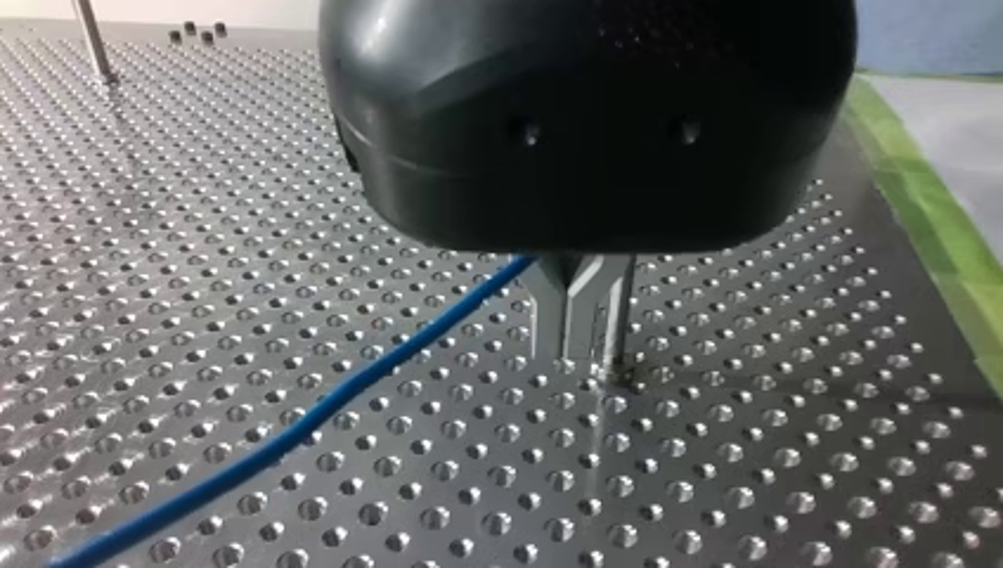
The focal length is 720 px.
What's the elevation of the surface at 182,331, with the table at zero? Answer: around 0.0 cm
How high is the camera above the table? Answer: around 19.3 cm
